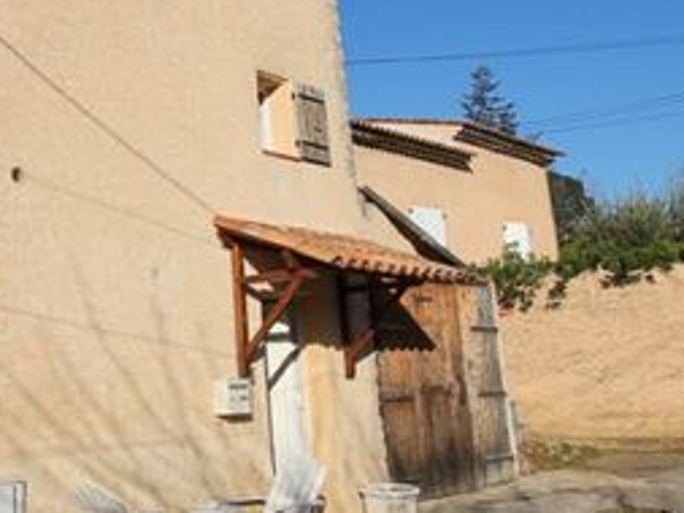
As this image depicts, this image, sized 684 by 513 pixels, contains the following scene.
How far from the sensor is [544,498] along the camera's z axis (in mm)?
11974

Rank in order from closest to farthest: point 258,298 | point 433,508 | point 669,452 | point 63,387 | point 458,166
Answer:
point 63,387
point 258,298
point 433,508
point 669,452
point 458,166

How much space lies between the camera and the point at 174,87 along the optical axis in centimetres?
895

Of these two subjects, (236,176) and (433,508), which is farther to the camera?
(433,508)

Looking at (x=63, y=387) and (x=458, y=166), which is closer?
(x=63, y=387)

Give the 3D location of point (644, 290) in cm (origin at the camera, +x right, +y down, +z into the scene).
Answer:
(445, 45, 1698)

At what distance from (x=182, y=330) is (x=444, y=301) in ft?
17.1

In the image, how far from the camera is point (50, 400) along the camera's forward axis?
23.5ft

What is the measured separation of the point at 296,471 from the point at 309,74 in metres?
4.70

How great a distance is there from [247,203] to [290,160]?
103 cm

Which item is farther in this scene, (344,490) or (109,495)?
(344,490)

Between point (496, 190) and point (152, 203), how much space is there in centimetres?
1357

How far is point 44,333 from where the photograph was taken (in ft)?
23.6

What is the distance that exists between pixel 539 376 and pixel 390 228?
4.52 metres

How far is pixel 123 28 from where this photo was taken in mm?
8494

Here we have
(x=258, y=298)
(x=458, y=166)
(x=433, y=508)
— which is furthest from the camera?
(x=458, y=166)

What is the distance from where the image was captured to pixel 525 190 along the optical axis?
22.5 m

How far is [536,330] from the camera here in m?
17.6

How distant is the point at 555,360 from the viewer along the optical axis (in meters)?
17.4

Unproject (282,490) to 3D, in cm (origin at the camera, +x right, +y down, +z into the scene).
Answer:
(-49, 179, 811)

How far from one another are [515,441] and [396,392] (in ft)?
10.4

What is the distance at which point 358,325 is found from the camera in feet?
35.0

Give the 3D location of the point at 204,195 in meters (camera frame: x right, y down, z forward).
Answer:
(-1.24, -0.55, 9.10)
